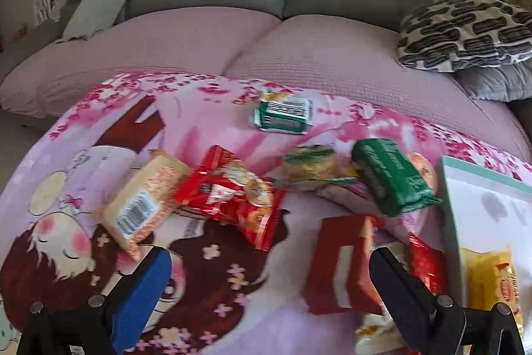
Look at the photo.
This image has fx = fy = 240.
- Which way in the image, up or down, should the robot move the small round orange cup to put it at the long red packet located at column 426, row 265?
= down
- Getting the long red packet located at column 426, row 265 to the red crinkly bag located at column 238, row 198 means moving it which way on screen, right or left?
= left
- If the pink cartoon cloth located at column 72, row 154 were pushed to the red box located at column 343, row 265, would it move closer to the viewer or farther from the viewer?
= closer
